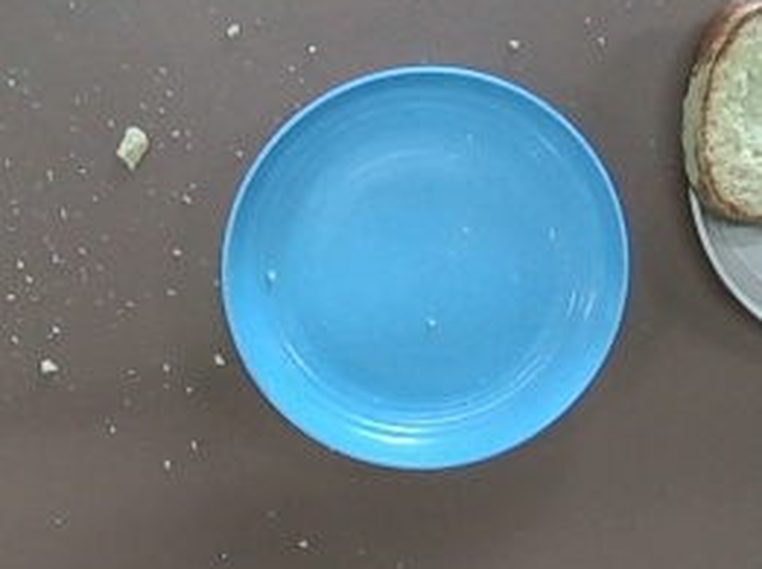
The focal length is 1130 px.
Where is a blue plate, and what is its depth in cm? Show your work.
Location: (424, 275)
Endpoints: (223, 268), (626, 268)
Size in the image = 626 − 223 = 403 px
Actual size ≈ 19.6 cm
Distance = focal length × actual size / size in the image = 1130 × 19.6 / 403 = 55.0 cm
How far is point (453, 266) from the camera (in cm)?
56.7
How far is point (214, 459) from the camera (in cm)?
59.5
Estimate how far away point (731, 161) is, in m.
0.52
